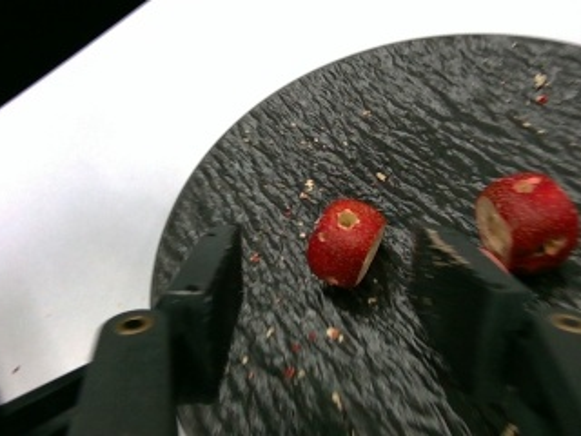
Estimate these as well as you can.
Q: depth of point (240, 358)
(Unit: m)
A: approx. 0.143 m
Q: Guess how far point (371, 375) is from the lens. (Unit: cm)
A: approx. 12.8 cm
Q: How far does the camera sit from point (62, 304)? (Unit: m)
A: approx. 0.214 m
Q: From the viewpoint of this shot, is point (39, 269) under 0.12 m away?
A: no
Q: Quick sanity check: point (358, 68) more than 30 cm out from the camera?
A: no
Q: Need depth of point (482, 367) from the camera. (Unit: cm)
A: approx. 7.3 cm
